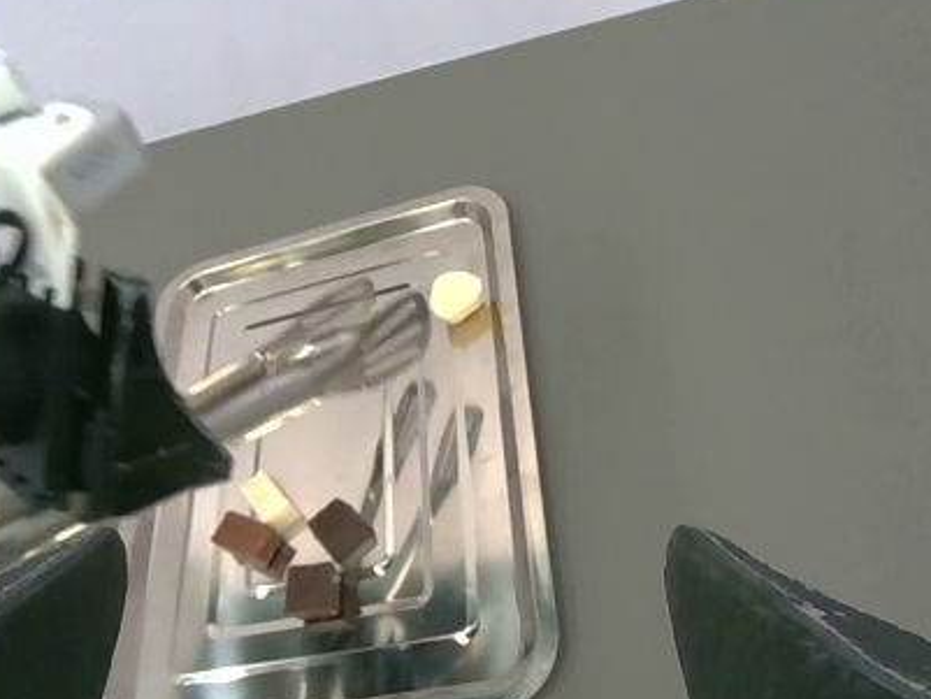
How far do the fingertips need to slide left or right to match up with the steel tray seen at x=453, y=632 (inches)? 0.9 in to the right
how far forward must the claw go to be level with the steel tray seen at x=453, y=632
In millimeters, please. 131 mm
